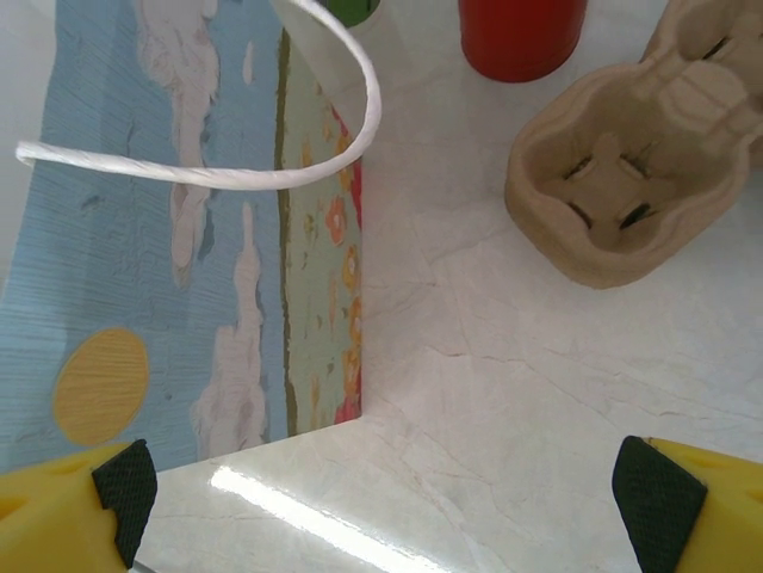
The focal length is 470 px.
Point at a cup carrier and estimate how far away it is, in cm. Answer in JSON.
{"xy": [620, 191], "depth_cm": 28.4}
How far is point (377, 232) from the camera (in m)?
0.368
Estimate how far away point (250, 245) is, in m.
0.201
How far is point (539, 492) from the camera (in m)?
0.308
